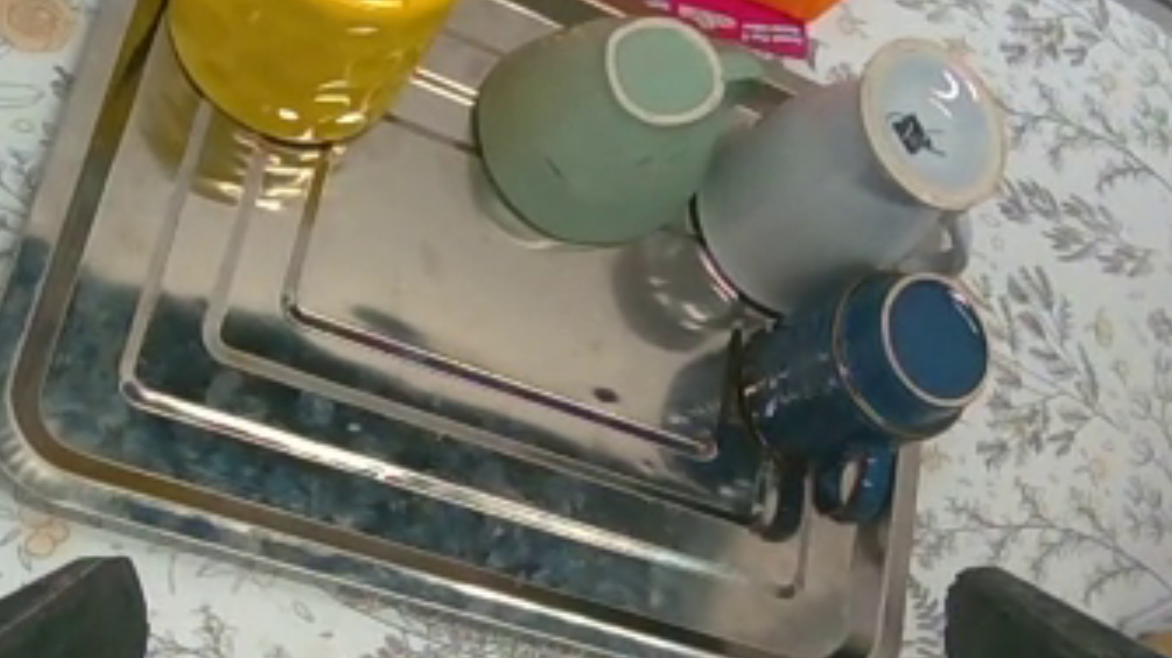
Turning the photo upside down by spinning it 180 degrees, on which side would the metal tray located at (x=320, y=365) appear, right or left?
Right
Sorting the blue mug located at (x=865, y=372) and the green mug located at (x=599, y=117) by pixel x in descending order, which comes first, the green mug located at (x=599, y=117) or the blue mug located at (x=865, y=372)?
The blue mug
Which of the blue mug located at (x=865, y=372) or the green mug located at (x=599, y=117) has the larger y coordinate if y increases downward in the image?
The blue mug
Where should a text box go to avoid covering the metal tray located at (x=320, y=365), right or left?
Right
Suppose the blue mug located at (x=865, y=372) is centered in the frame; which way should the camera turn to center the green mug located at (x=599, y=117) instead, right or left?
Left
